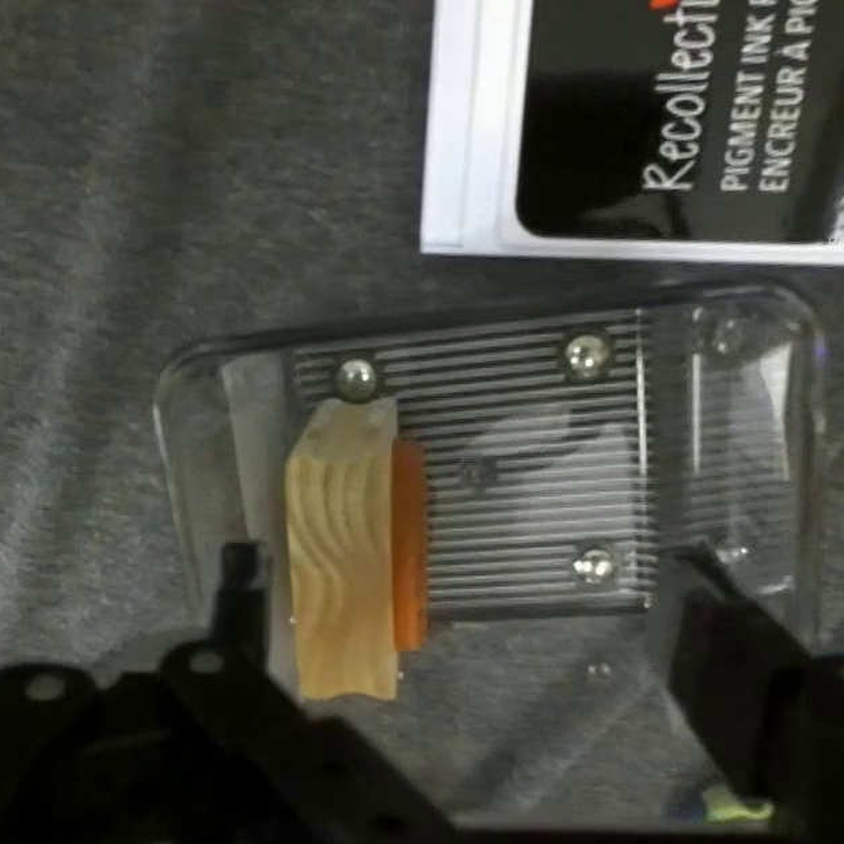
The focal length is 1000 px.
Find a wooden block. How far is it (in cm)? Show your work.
Location: (345, 558)
Opposite edges: (288, 552), (427, 545)
Apparent span = √((427 - 288)² + (552 - 545)²) = 139 px
Real span ≈ 2.8 cm
Distance = focal length × real span / apparent span = 1000 × 2.8 / 139 = 20.1 cm
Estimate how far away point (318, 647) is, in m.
0.196
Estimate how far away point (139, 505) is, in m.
0.257
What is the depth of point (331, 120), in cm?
21.7
